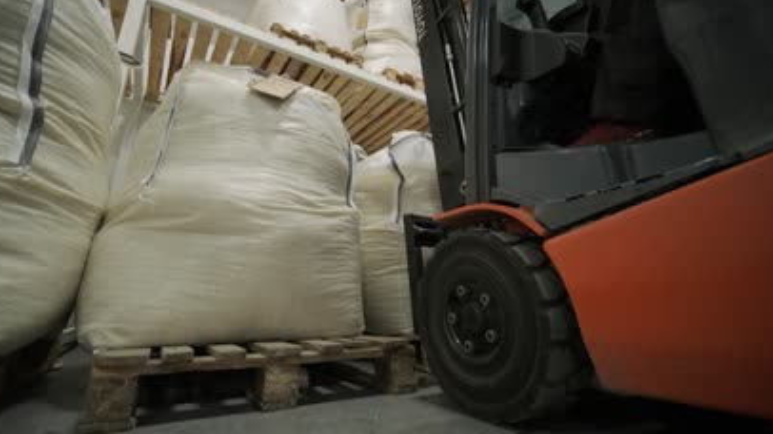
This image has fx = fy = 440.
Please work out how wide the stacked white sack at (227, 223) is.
107.4 centimeters or so.
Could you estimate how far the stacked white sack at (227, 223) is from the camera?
That's 158.4 centimeters.
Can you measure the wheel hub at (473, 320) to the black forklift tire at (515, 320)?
16.4 centimeters
